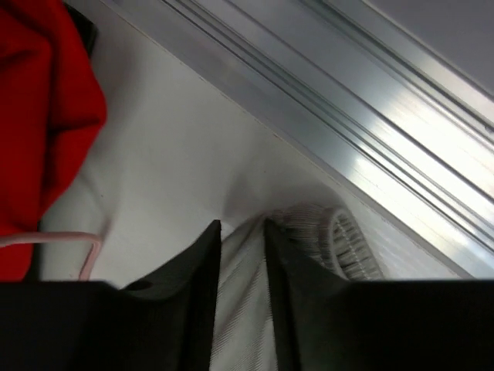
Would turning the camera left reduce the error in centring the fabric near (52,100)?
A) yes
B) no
A)
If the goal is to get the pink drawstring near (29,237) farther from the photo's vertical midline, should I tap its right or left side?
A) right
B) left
A)
